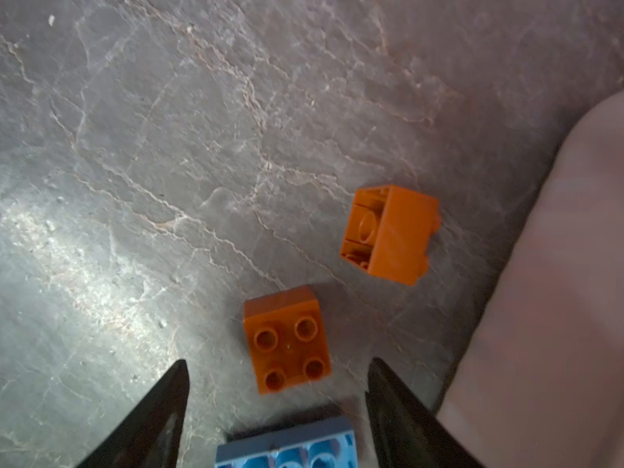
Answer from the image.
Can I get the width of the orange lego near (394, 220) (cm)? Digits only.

3.5

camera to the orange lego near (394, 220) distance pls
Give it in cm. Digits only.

9.5

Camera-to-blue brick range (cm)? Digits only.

12.3

